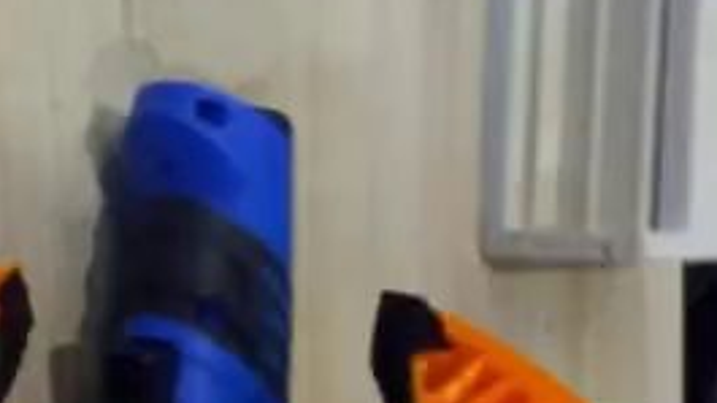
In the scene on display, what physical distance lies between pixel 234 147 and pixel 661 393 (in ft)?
1.05

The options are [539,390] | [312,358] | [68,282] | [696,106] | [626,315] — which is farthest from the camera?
[626,315]

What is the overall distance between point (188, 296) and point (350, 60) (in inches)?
4.55

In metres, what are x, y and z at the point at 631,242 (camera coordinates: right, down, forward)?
(0.080, 0.013, 0.317)

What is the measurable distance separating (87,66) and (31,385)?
0.07 m

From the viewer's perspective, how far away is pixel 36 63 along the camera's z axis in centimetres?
20.7

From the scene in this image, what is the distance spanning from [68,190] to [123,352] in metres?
0.04

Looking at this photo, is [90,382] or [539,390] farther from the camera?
[90,382]

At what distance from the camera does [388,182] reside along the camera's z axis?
1.006ft

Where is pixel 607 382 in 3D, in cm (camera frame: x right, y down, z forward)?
(9.9, 7.5, 42.5)

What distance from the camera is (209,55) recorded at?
247 millimetres

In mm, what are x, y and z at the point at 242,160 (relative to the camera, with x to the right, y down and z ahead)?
(-24, -8, 203)

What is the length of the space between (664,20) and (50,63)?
216mm

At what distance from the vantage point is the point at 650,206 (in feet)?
1.13

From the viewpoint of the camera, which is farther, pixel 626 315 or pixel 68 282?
pixel 626 315

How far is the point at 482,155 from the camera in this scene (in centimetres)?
34.7

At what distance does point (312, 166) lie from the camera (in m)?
0.28

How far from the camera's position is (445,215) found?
1.085 ft

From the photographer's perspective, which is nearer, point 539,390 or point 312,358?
point 539,390

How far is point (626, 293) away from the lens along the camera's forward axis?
0.44 metres

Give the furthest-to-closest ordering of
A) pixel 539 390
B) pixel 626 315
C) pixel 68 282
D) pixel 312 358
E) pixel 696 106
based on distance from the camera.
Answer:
1. pixel 626 315
2. pixel 696 106
3. pixel 312 358
4. pixel 68 282
5. pixel 539 390

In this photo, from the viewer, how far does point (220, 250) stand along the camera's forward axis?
201 mm

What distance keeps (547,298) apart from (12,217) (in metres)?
0.23
